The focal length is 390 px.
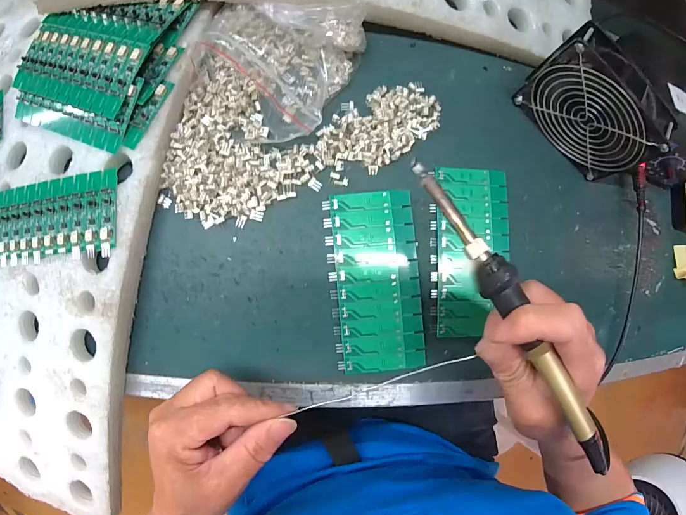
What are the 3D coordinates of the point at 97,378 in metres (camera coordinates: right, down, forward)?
(-0.187, 0.091, 0.244)

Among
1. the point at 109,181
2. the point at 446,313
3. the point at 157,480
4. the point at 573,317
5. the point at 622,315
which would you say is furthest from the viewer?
the point at 622,315

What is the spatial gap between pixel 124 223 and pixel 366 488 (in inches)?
10.99

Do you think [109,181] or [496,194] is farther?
[496,194]

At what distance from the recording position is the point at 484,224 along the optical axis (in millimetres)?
313

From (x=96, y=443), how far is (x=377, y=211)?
0.297 m

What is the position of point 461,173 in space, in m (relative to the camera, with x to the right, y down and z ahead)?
(0.100, -0.071, 0.315)

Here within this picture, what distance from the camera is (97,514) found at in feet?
0.759

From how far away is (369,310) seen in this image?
0.299 meters

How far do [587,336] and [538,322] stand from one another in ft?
0.098

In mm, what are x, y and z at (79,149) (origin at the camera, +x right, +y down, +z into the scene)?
(-213, -90, 254)

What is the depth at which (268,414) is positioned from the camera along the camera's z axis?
8.02 inches

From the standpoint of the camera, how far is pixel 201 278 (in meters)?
0.294

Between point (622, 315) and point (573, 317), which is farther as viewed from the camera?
point (622, 315)

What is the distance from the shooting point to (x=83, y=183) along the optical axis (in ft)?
0.826

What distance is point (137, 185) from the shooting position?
0.258 m

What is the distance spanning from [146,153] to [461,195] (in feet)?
0.833

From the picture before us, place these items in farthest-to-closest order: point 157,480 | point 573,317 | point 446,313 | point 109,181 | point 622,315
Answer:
1. point 622,315
2. point 446,313
3. point 109,181
4. point 157,480
5. point 573,317

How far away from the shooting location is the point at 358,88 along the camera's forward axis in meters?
0.316

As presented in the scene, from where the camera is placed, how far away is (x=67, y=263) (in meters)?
0.247

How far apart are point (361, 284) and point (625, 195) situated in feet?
1.048

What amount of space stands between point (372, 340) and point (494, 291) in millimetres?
134
